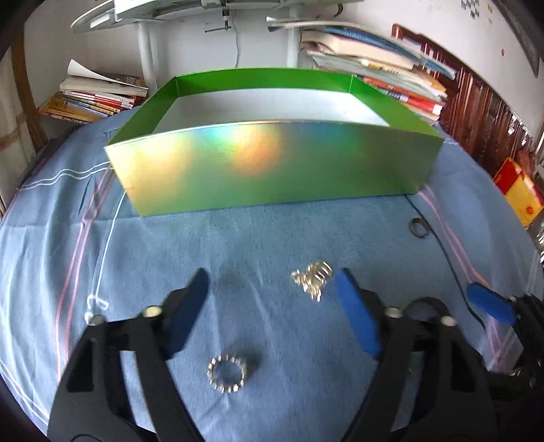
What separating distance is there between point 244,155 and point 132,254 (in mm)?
111

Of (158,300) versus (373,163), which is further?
(373,163)

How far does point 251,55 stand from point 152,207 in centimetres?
48.2

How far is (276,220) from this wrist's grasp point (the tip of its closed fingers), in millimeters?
41

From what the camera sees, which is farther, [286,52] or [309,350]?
[286,52]

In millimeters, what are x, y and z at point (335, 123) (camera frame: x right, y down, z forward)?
(39, -56, 114)

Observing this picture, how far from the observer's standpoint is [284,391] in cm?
8.2

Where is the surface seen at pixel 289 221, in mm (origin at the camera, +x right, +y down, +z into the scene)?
(13, 4, 157)

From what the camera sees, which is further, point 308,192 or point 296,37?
point 296,37

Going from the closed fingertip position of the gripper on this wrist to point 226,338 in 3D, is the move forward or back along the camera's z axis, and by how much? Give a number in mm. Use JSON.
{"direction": "back", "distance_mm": 29}

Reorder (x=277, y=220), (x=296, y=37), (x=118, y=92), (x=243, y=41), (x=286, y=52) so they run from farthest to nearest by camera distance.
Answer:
(x=286, y=52) → (x=243, y=41) → (x=296, y=37) → (x=118, y=92) → (x=277, y=220)

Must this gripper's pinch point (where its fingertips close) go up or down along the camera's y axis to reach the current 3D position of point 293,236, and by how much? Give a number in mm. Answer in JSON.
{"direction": "up", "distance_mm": 20}

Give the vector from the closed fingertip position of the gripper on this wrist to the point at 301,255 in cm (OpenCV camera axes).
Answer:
(2.0, -0.8, 0.8)

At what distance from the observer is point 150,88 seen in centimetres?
36.1

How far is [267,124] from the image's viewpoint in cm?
11.1

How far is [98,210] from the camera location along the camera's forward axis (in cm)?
15.6

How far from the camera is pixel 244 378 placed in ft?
0.276

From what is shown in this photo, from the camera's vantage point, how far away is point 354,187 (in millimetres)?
163

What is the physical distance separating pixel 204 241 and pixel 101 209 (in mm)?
126

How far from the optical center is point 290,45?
35.6 centimetres

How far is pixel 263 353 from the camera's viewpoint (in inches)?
3.80

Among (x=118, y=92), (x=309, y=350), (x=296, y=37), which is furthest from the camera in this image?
(x=296, y=37)

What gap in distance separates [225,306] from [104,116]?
465 millimetres

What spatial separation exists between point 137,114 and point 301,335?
0.206 m

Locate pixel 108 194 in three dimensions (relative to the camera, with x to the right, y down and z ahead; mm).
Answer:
(-172, -23, 171)

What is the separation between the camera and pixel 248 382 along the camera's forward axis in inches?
3.34

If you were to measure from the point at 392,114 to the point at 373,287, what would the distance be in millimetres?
199
